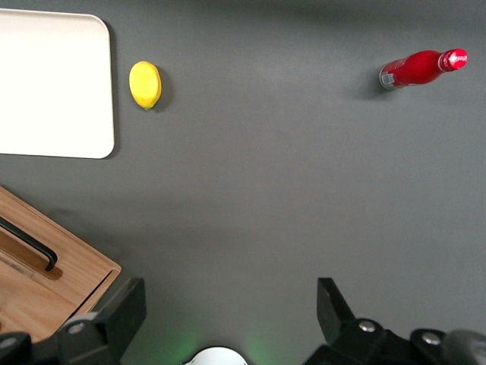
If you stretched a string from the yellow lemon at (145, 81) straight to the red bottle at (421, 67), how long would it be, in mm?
465

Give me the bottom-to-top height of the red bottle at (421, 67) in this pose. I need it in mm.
187

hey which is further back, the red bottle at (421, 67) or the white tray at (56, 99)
white tray

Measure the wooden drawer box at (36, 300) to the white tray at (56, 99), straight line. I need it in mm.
372

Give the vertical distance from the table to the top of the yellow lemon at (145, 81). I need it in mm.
42

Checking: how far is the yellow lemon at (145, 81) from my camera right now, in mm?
534

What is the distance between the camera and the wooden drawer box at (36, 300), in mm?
457

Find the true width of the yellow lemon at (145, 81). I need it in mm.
57

